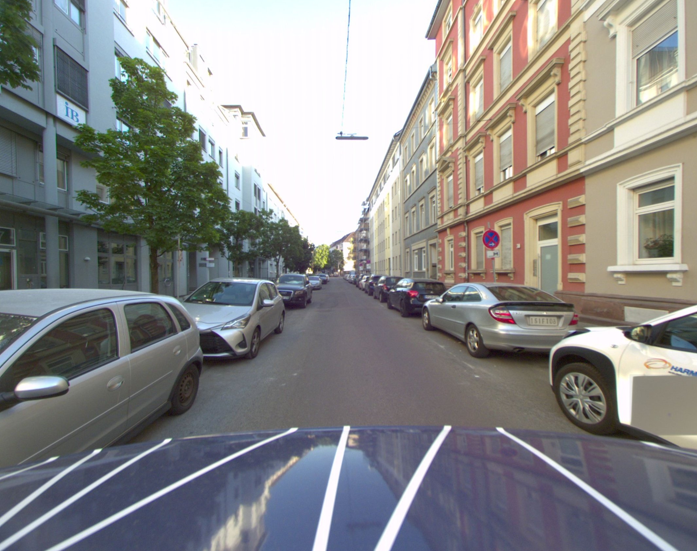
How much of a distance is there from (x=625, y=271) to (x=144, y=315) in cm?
930

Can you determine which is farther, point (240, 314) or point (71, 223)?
point (71, 223)

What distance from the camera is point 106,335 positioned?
8.12 ft

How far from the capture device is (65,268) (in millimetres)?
11865

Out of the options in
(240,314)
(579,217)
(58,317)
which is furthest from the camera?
(579,217)

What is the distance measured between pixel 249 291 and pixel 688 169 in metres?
9.06

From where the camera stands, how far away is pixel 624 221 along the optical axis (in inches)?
277

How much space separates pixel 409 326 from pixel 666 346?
739 cm

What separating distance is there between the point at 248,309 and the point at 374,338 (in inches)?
131

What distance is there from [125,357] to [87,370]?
0.35 metres

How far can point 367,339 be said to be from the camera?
297 inches

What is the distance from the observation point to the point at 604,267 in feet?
24.9

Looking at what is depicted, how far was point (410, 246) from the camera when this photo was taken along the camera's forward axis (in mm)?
27347

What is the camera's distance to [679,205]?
590 cm

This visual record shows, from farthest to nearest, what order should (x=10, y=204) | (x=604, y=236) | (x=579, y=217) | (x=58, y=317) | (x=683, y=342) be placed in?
(x=10, y=204), (x=579, y=217), (x=604, y=236), (x=58, y=317), (x=683, y=342)

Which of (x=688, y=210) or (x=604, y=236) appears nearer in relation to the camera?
(x=688, y=210)

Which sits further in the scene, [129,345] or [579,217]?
[579,217]

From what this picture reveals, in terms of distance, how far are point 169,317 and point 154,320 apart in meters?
0.34

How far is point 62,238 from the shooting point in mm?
10915

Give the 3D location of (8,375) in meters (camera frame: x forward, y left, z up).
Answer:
(1.75, 2.01, -0.59)

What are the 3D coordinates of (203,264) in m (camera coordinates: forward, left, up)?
(23.48, 11.40, 0.86)

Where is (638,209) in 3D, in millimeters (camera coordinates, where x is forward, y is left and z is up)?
(6913, -6706, 1531)

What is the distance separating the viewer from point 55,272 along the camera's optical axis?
9.67 meters
